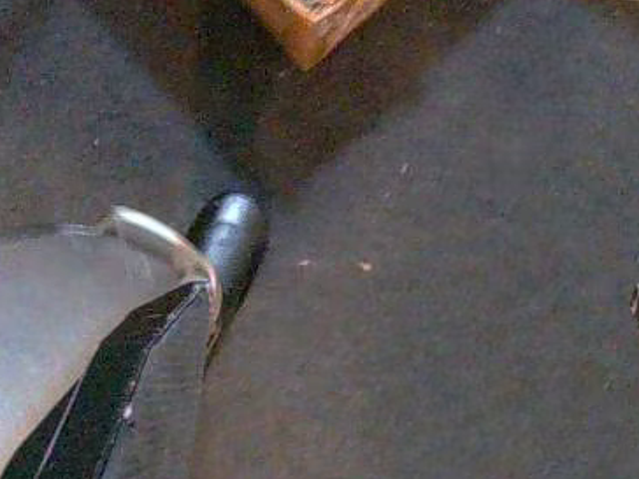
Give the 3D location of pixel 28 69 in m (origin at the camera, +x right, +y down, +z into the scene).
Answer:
(-0.251, -0.148, 0.618)

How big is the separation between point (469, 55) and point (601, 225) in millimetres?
206

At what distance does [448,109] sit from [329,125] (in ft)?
0.37

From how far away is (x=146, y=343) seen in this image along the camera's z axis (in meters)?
0.09

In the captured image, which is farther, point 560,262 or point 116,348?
point 560,262

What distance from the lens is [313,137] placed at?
63.5 centimetres

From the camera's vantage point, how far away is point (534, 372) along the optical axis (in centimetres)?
66.9

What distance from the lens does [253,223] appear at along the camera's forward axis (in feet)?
2.06

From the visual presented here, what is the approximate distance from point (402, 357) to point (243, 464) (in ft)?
0.58

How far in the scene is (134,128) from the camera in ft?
2.06

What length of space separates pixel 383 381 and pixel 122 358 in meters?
0.59

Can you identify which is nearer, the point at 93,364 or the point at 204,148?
the point at 93,364

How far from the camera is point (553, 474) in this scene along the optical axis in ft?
2.23

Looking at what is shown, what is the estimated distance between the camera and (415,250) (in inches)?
25.63

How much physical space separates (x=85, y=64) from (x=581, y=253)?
486 mm

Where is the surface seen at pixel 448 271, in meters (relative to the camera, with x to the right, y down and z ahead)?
(0.120, 0.029, 0.654)

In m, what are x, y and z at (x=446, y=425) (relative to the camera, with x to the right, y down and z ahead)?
(0.121, 0.176, 0.668)

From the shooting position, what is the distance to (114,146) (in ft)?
2.06

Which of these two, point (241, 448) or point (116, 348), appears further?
point (241, 448)

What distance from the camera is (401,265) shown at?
2.136 ft

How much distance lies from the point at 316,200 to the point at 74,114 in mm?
224
